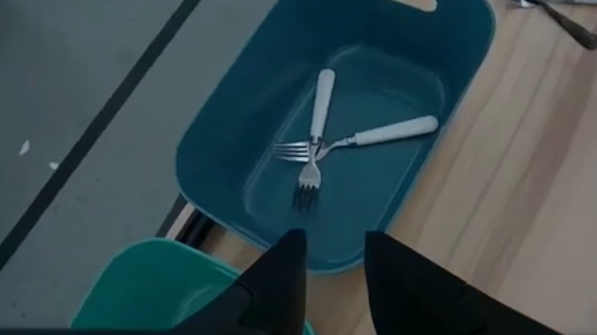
ok so the surface at (215, 282) and the surface at (168, 59), which one is further away from the camera in this shot
I'd go with the surface at (168, 59).
ok so the surface at (361, 34) and the surface at (139, 107), which one is further away from the camera in this shot
I'd go with the surface at (139, 107).
If you measured straight from the surface at (361, 34) to the surface at (168, 59) with a ruler, what would you get? (in metres)
It comes to 1.4 metres.
Camera-to-surface at (231, 12) range? (in metres)
About 1.7 metres.
The surface at (162, 111) is how far from the surface at (53, 224)? (in metres)
Around 0.6 metres.
Please tell me the depth of the surface at (53, 224) as seen from the camera. (in metres)
Somewhere near 1.5 metres.
At what distance from the camera does the surface at (162, 111) appear? (in metres)
1.6 metres or so.
